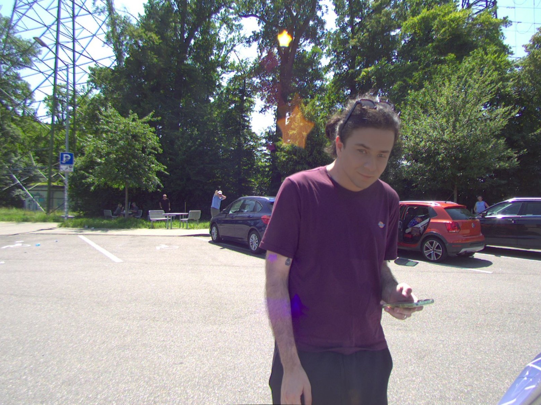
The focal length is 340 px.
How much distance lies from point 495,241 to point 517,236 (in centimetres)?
56

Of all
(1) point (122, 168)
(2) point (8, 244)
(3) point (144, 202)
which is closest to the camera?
(2) point (8, 244)

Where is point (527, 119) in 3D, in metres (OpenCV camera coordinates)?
(16.00, -4.98, 20.87)

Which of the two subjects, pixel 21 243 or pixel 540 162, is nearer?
pixel 21 243

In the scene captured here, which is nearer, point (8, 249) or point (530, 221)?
point (530, 221)

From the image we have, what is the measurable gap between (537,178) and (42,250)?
2404cm

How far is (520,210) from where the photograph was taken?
9307mm

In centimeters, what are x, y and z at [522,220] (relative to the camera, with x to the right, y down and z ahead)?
(689, 48, 921)

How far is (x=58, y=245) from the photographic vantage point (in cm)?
1035

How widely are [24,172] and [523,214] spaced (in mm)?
46799

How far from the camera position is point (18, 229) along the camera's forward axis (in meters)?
15.4

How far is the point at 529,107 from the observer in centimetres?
2075

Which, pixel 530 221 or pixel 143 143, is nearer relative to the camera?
pixel 530 221

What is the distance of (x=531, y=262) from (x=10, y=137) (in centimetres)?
5667

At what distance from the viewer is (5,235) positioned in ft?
43.3

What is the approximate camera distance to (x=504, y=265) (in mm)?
7708

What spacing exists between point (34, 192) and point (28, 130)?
2115 centimetres

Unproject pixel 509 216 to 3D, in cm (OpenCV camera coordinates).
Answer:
(672, 36, 949)

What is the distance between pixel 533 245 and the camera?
9.08 meters

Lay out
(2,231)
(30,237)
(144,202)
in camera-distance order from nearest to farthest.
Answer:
(30,237) < (2,231) < (144,202)

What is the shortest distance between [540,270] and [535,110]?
18.9m

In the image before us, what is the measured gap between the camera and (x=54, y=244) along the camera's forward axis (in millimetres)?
10714

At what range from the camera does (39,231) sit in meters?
14.4
